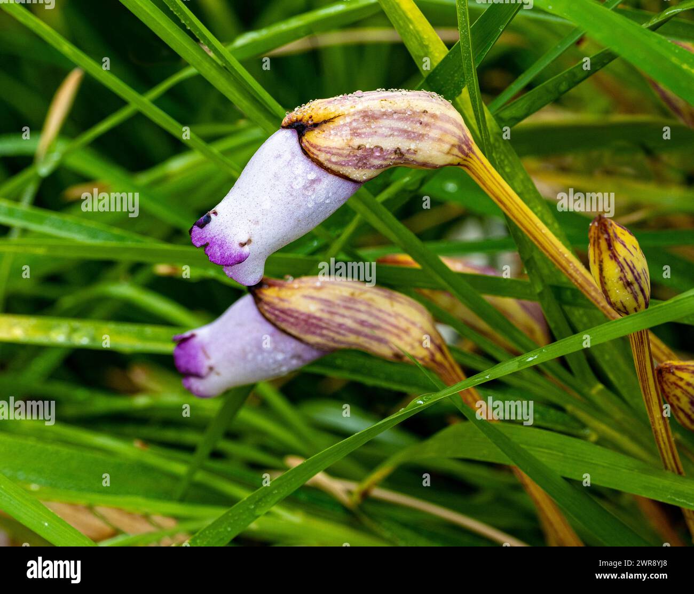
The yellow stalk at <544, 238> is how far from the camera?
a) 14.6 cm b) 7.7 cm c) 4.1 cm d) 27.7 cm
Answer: a)
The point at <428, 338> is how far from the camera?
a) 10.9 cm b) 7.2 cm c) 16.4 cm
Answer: c)
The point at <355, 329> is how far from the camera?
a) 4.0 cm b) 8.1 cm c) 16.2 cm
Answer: c)
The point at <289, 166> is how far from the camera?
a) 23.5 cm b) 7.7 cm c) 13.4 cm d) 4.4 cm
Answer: c)
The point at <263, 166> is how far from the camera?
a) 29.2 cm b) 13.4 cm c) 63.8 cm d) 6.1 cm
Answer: b)
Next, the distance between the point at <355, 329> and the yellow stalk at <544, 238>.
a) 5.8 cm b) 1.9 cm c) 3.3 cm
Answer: c)
